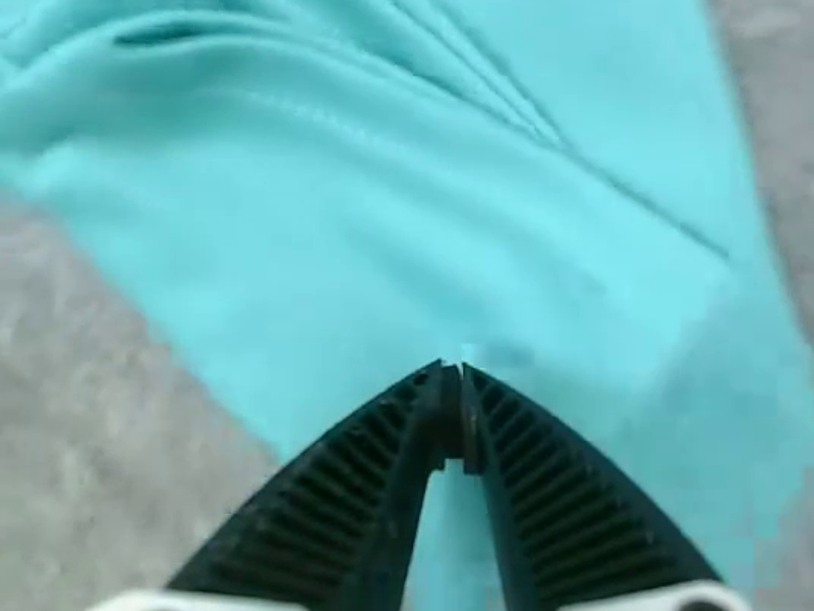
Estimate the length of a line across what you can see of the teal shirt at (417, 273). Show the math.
Actual span ≈ 14.5 cm
Endpoints: (107, 273), (779, 273)
Span in the image = 779 - 107 = 672 px
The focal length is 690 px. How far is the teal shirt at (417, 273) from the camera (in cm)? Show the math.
Depth = focal length * actual span / span in the image = 690 * 14.5 / 672 = 14.9 cm
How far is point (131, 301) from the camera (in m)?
0.149
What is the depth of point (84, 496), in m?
0.171
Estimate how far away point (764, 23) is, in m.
0.131
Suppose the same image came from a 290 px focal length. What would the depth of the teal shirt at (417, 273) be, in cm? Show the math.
Depth = focal length * actual span / span in the image = 290 * 14.5 / 672 = 6.3 cm
